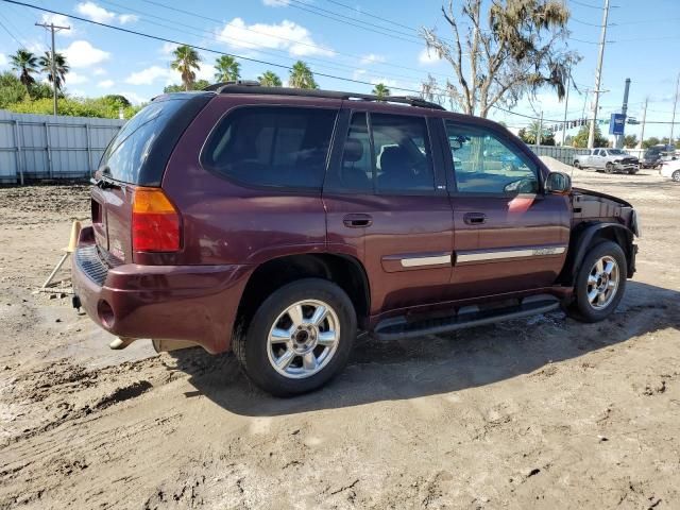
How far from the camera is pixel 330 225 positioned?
338cm

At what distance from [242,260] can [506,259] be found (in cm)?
221

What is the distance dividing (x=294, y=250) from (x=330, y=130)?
88cm

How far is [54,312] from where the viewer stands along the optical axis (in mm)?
5172

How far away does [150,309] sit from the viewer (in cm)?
295

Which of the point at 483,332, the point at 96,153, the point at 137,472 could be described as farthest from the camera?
the point at 96,153

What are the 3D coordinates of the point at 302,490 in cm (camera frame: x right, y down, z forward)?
(-18, 114, 261)

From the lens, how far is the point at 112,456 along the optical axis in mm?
2873

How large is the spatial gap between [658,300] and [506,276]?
2867 mm

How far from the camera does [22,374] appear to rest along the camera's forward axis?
3824 millimetres

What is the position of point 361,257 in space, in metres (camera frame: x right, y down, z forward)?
(0.14, 0.02, 3.53)

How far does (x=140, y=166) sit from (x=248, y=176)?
0.60 m

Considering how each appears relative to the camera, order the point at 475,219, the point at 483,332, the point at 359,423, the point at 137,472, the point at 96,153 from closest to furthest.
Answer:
1. the point at 137,472
2. the point at 359,423
3. the point at 475,219
4. the point at 483,332
5. the point at 96,153

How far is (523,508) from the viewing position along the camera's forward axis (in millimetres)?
2514

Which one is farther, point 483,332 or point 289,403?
point 483,332

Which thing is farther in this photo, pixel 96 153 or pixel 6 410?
pixel 96 153

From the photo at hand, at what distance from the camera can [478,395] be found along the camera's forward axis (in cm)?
364

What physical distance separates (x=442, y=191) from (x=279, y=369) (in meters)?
1.73

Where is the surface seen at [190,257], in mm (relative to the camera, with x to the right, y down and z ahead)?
(-828, 15, 2994)

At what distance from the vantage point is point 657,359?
4363 mm

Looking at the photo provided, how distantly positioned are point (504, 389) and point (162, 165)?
2678mm

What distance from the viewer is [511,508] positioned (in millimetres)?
2512

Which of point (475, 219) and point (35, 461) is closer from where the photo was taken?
point (35, 461)
